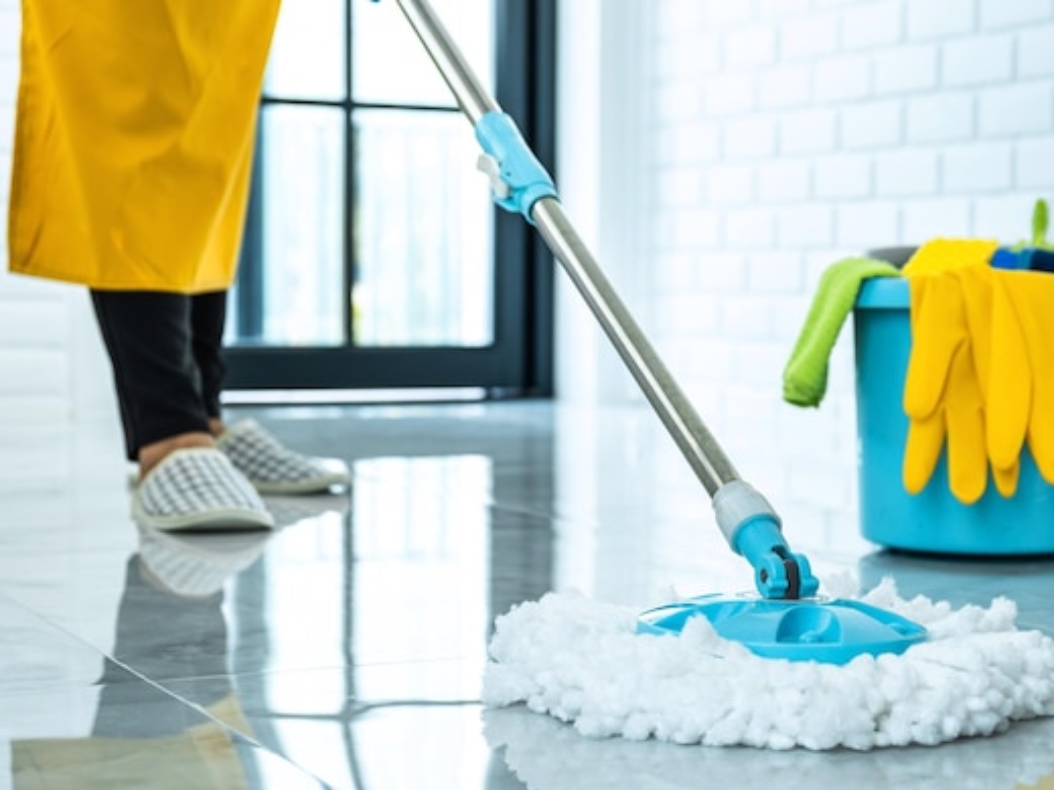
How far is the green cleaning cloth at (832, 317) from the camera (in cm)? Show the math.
Endpoints: (875, 258), (786, 402)
Actual size ≈ 16.1 cm
Apparent size = sqrt((875 - 786)^2 + (402 - 258)^2) = 169 px
Focal length ≈ 2670 px
Depth = focal length * actual size / apparent size = 2670 * 16.1 / 169 = 254.4 cm
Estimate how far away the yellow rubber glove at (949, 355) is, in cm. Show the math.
Endpoints: (970, 238), (960, 500)
Actual size ≈ 24.3 cm
Apparent size = sqrt((970 - 960)^2 + (500 - 238)^2) = 262 px
Depth = focal length * actual size / apparent size = 2670 * 24.3 / 262 = 247.6 cm
